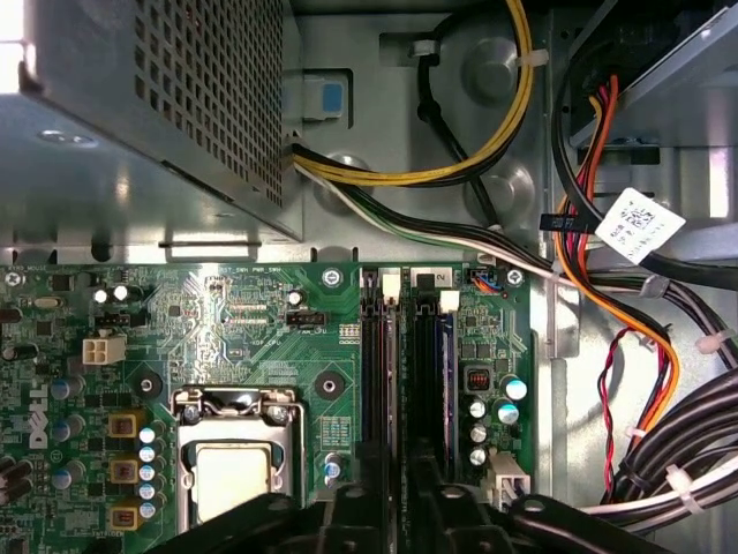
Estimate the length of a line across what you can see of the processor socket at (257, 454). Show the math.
Physical size ~ 5.0 cm
Edge pixels: (178, 459), (304, 452)
Apparent size = sqrt((304 - 178)**2 + (459 - 452)**2) = 126 px
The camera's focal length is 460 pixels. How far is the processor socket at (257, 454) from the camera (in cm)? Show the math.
Depth = focal length * physical size / apparent size = 460 * 5.0 / 126 = 18.3 cm
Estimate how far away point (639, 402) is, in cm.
19.5
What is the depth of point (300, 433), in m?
0.18
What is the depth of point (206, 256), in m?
0.19
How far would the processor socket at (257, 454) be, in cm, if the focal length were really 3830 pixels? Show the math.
Depth = focal length * physical size / apparent size = 3830 * 5.0 / 126 = 152.0 cm
